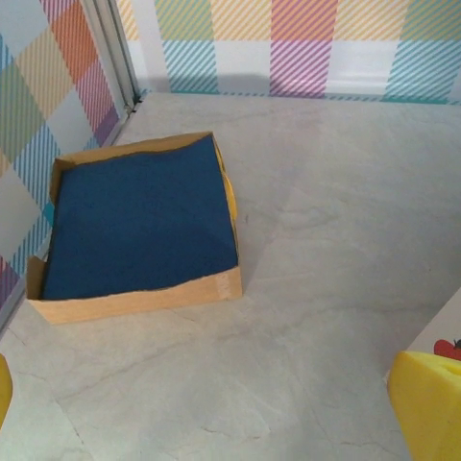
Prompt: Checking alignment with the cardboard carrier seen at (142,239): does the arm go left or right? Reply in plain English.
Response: With respect to the fingers, the cardboard carrier seen at (142,239) is located on the left.

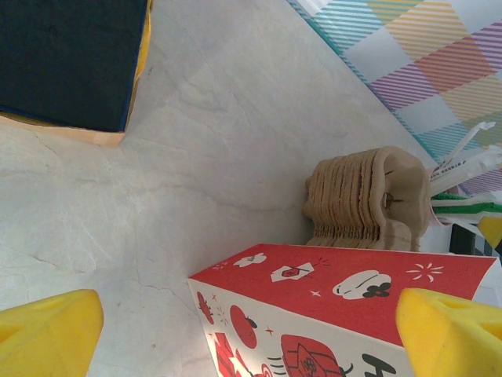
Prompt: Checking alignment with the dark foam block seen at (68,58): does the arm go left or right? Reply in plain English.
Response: With respect to the fingers, the dark foam block seen at (68,58) is located on the left.

